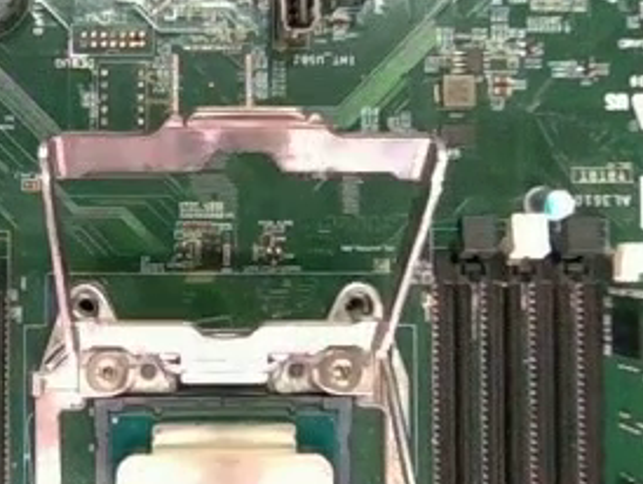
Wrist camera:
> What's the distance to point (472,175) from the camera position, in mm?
Somewhere near 199 mm.
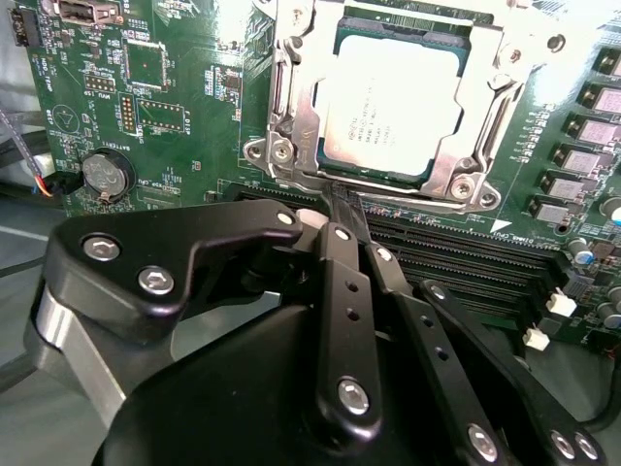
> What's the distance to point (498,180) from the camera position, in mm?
Somewhere near 144 mm.
